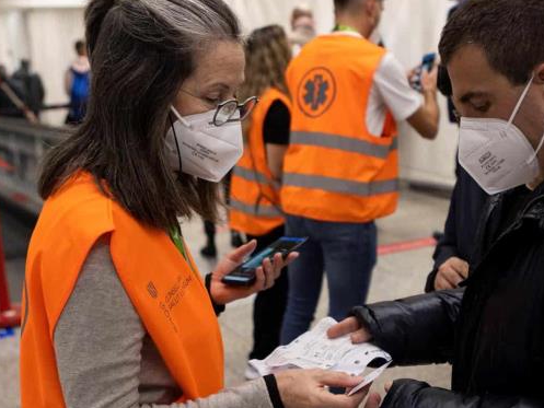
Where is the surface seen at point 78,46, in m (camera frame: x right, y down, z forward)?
(-2.52, -2.05, 9.43)

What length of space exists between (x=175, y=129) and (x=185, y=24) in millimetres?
195

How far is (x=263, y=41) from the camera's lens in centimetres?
346

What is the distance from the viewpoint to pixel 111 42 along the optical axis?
1.21 m

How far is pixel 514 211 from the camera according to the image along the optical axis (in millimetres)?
1201

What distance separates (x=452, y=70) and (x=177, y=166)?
1.84 feet

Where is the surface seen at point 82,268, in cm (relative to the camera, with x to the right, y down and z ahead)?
(-29, 10, 108)

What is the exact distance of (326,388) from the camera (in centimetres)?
119

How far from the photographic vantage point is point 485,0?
1031 mm

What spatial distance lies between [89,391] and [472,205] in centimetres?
141

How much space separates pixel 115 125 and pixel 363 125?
1.84m

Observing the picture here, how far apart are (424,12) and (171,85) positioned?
702 cm

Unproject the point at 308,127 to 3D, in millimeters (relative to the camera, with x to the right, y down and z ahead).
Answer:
(157, -328, 3010)

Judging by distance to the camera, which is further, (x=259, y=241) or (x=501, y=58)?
(x=259, y=241)

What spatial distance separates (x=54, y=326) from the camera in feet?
3.61

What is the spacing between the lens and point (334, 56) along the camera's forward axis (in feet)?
9.63

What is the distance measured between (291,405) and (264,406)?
0.05m

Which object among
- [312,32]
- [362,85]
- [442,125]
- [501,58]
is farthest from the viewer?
[442,125]

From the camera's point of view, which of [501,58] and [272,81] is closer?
[501,58]

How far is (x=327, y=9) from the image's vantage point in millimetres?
9473

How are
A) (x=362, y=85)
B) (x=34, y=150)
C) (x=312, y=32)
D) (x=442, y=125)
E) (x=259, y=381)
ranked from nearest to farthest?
(x=259, y=381)
(x=362, y=85)
(x=312, y=32)
(x=442, y=125)
(x=34, y=150)

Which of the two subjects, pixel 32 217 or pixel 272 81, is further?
pixel 32 217

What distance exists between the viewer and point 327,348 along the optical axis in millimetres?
1385
